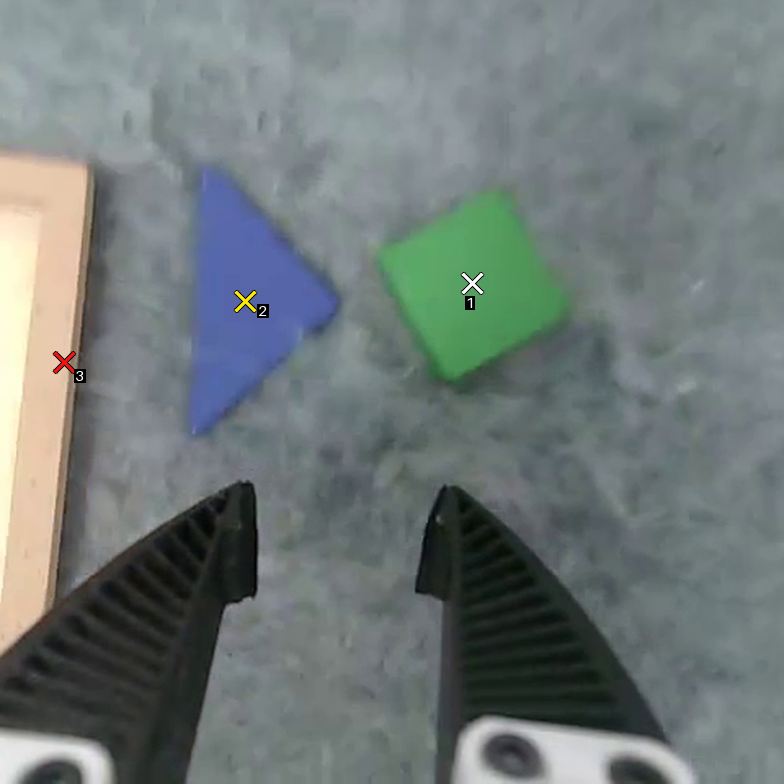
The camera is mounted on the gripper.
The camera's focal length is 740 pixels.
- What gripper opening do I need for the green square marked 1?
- 36 millimeters
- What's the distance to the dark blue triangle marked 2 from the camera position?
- 177 millimeters
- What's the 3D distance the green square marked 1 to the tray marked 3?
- 99 millimeters
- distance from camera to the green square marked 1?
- 181 millimeters
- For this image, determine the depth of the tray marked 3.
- 170 millimeters
